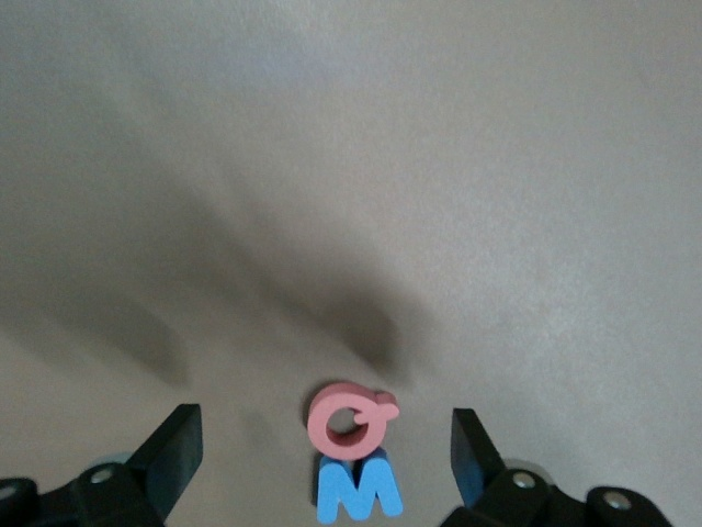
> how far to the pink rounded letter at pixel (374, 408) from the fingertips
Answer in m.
approx. 0.022 m
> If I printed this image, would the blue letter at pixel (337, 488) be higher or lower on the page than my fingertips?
lower
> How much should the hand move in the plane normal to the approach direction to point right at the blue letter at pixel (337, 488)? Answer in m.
right 0.003 m, down 0.035 m
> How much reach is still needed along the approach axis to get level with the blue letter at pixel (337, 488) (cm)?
approx. 1.6 cm
